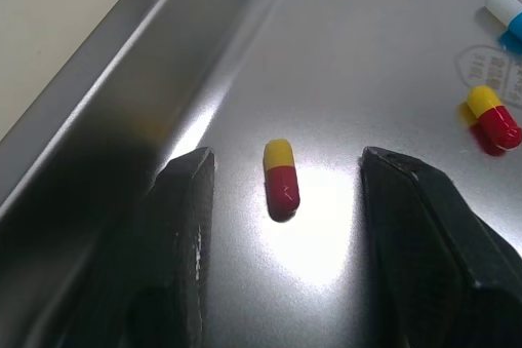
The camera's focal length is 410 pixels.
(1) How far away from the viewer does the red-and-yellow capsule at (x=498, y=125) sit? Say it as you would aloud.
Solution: Ten centimetres.
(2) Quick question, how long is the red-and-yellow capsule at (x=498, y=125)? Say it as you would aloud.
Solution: Two centimetres.
